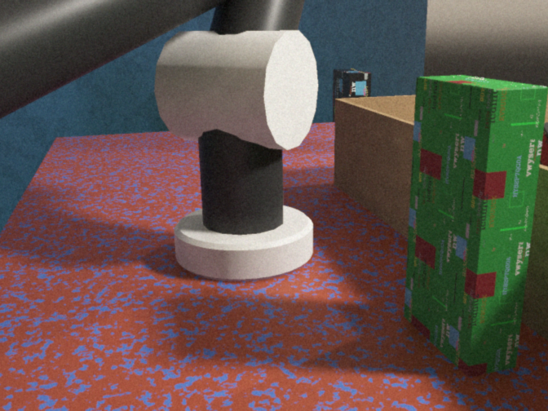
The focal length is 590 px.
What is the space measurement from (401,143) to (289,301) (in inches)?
8.88

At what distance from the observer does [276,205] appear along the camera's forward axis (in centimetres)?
54.4

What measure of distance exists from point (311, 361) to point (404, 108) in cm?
50.6

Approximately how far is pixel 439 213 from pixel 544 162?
1.125 feet

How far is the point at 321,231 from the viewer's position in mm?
643

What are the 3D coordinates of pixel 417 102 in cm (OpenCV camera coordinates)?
(9.8, -7.0, 39.9)

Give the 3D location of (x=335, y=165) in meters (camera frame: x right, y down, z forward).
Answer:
(0.085, -0.055, 0.812)

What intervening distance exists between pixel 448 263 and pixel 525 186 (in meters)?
0.07

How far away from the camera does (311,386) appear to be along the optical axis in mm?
368

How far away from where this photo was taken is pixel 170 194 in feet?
2.60

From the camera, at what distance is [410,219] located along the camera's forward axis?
0.42 m

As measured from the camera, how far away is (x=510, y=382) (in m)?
0.37

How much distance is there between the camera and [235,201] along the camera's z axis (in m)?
0.53

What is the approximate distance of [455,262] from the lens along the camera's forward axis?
1.223 feet
